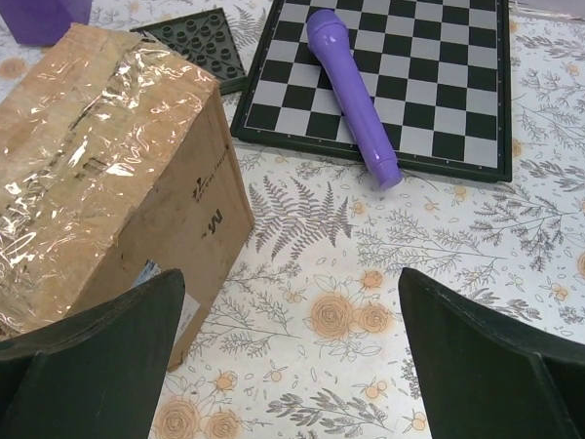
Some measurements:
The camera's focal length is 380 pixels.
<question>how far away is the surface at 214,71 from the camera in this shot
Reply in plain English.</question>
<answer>About 48.4 cm from the camera.</answer>
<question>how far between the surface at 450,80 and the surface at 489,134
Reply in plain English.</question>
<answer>Around 8.5 cm.</answer>
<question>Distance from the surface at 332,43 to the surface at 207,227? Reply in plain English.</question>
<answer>Looks like 27.7 cm.</answer>
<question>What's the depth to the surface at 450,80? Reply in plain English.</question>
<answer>Looks like 46.4 cm.</answer>
